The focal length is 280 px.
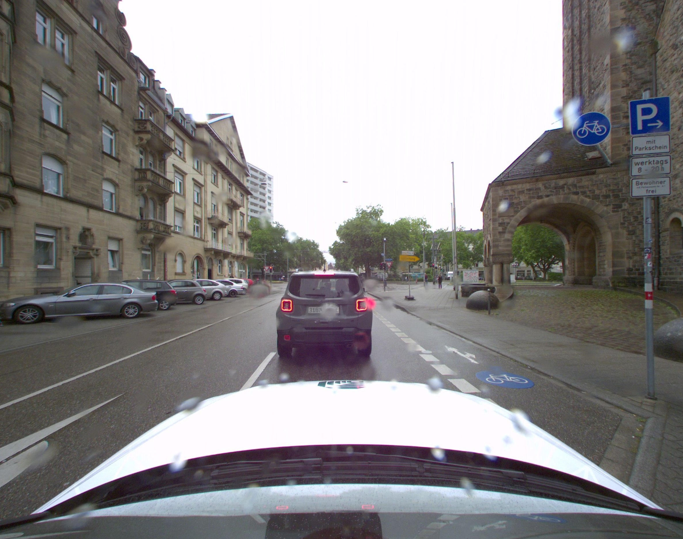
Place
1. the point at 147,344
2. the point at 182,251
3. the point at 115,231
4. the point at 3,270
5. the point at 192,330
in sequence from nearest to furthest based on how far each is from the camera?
1. the point at 147,344
2. the point at 192,330
3. the point at 3,270
4. the point at 115,231
5. the point at 182,251

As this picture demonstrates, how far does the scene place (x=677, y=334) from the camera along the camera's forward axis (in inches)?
190

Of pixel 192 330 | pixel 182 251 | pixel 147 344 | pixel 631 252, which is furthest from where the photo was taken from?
pixel 182 251

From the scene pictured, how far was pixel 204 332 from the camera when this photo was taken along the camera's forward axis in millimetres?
8030

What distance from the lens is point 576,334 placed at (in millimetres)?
6827

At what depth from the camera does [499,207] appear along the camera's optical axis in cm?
1668

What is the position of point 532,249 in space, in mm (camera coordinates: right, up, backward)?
(39659, 4155, -58961)

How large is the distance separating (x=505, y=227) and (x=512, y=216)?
0.71m

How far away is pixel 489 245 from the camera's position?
19.5m

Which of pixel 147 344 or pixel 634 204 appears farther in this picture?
pixel 634 204

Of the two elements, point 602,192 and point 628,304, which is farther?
point 602,192

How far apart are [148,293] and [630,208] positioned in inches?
915

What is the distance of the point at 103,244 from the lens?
673 inches

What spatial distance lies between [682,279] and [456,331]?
12547mm

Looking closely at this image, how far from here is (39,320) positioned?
937cm

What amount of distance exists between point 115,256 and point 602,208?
29.2 meters

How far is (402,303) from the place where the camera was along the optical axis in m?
15.1

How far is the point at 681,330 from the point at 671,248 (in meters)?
13.0

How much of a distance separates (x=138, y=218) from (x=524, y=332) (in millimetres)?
24096

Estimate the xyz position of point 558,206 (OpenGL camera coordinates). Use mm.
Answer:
(12566, 3628, -16572)

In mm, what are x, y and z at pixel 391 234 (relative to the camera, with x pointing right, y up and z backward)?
(12524, 8685, -70803)

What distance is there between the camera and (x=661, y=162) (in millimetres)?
3431

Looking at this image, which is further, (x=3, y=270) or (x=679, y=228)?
(x=679, y=228)
